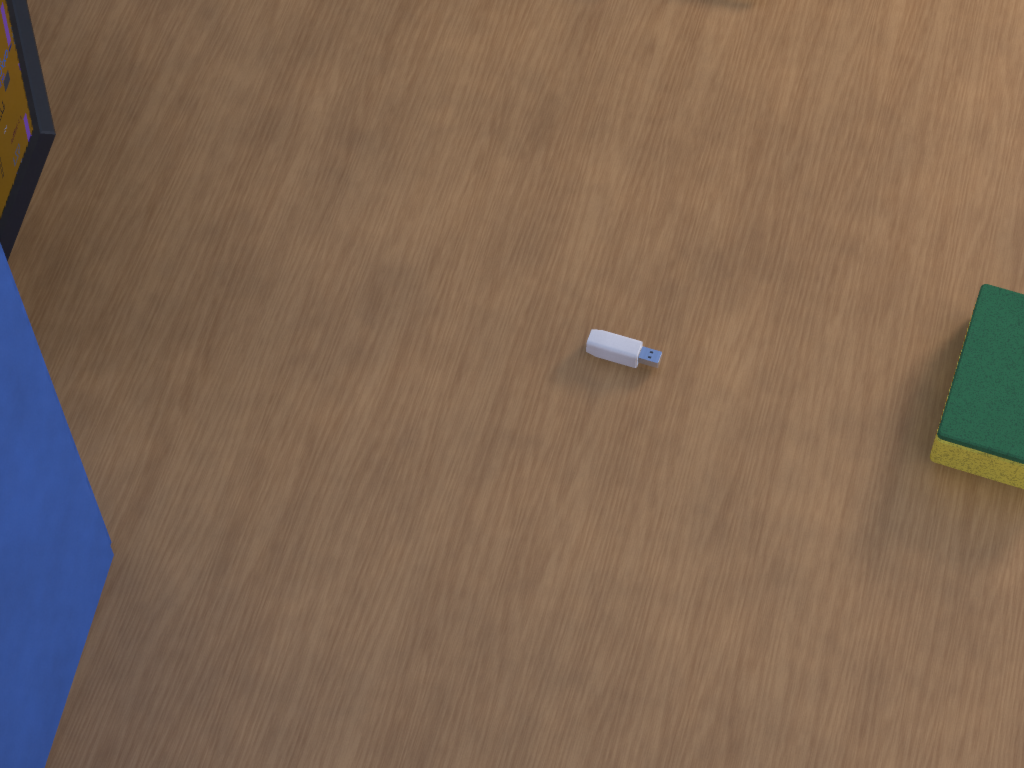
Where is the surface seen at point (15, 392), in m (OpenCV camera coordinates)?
(-0.223, 0.004, 0.949)

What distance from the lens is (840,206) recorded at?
1.264m

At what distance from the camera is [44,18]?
1.346m

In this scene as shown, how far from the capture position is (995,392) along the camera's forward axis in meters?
1.159

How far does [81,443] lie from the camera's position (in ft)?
3.883

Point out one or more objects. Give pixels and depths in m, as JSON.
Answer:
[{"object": "plug", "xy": [621, 349], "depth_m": 1.198}]

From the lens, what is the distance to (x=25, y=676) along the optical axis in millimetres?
1029

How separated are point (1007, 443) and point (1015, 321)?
8.0 centimetres

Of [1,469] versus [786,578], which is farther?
[786,578]

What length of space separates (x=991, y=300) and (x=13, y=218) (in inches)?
21.19

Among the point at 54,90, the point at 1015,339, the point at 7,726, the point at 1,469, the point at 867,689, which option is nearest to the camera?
the point at 1,469

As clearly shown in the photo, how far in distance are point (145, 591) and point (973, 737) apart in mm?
443

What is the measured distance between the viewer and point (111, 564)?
1.144 metres

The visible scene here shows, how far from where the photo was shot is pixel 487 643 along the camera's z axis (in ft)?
3.668

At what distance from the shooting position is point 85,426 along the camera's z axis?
3.902 feet

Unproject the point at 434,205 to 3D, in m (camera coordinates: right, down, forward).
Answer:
(-0.046, -0.107, 1.267)

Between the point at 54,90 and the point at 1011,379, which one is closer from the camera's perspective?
the point at 1011,379

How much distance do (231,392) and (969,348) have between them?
1.361ft
